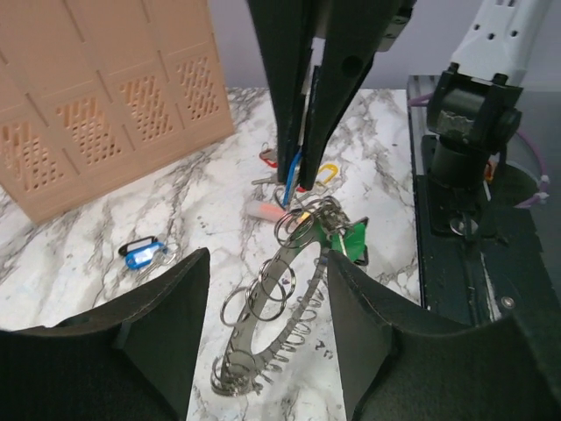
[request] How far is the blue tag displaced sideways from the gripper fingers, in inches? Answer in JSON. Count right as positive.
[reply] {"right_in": -6.5}
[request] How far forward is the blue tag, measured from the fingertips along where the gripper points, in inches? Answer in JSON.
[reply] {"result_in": 5.5}
